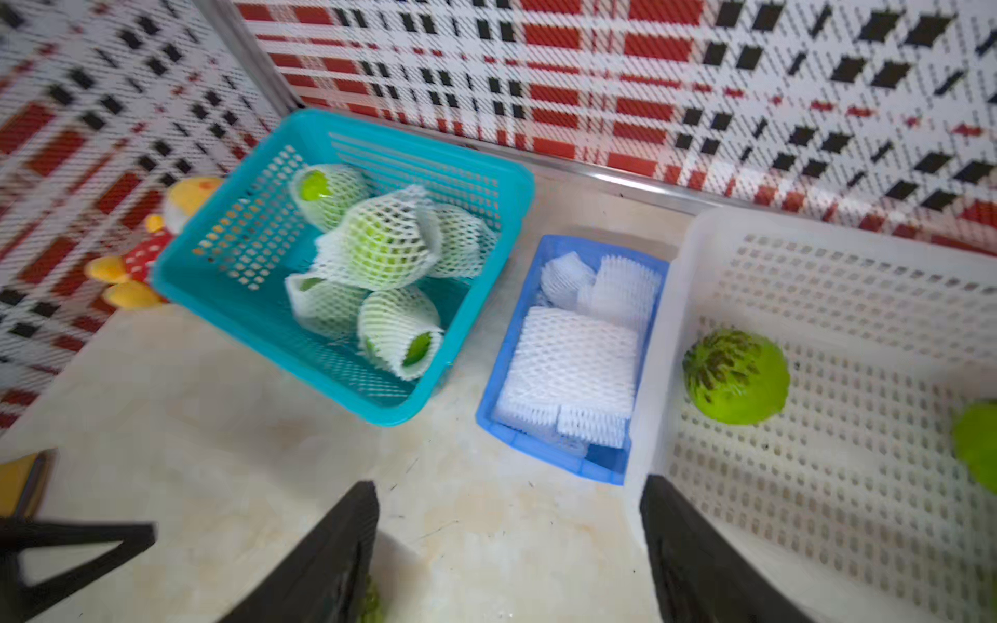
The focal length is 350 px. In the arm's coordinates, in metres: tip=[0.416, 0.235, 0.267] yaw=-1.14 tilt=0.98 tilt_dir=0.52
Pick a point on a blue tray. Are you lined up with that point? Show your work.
Blue tray: at (583, 465)
Going straight down, the gripper lands at: (539, 514)
Error right in the picture ≈ 0.037 m
Error up in the picture ≈ 0.031 m
Picture right, in the arm's axes = (cos(yaw), sin(yaw)) = (cos(-1.14), sin(-1.14)) = (0.418, -0.909)
Picture up, in the arm's axes = (-sin(yaw), cos(yaw)) = (0.909, 0.418)
Move = error right × picture right + error up × picture up = 0.037 × (0.418, -0.909) + 0.031 × (0.909, 0.418) = (0.044, -0.021) m
Target = tip + move = (0.416, 0.235) + (0.044, -0.021) = (0.460, 0.214) m
Length of the move = √(0.044² + (-0.021)²) = 0.049 m
Lined up (within 0.02 m)? 0.049 ≥ 0.02, so no
